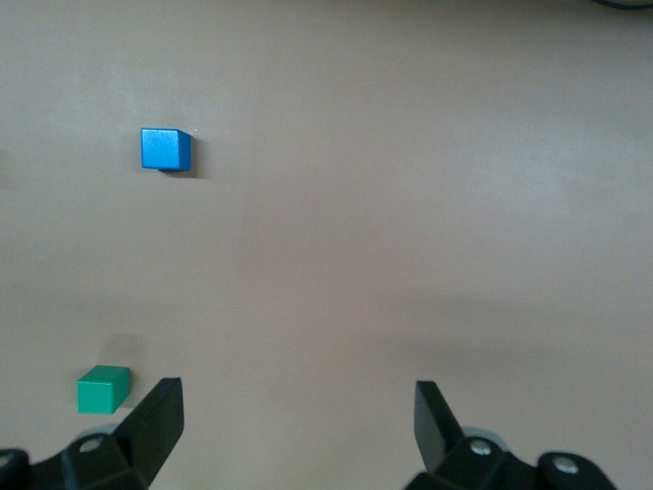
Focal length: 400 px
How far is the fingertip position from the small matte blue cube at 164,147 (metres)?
~0.432 m.
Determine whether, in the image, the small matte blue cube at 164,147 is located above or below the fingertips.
Above.
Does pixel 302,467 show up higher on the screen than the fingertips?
No.
